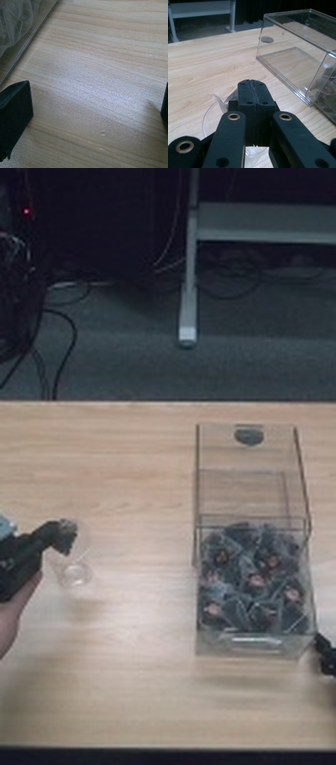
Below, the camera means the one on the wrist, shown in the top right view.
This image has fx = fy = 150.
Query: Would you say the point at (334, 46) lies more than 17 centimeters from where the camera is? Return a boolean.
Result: true
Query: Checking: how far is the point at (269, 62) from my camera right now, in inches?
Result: 14.4 inches
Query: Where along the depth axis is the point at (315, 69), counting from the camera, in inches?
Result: 10.6 inches
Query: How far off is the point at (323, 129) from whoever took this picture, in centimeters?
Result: 26.8 centimeters
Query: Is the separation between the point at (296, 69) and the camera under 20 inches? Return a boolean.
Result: true
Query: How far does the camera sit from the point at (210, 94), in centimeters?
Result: 28.6 centimeters
